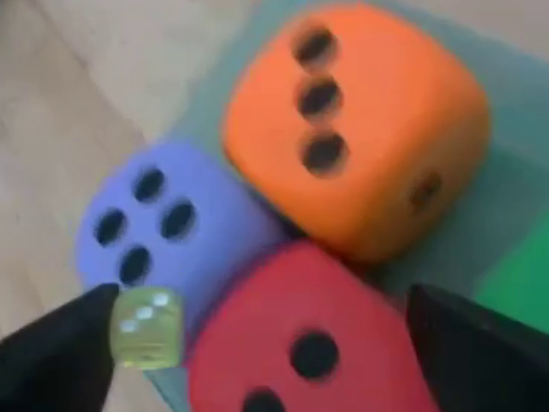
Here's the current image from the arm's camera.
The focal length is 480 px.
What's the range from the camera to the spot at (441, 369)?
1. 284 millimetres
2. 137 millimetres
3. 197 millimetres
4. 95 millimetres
4
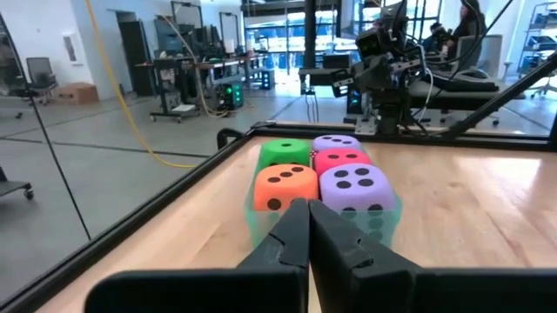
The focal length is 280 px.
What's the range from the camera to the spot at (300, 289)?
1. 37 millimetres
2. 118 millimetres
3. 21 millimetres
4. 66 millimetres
1
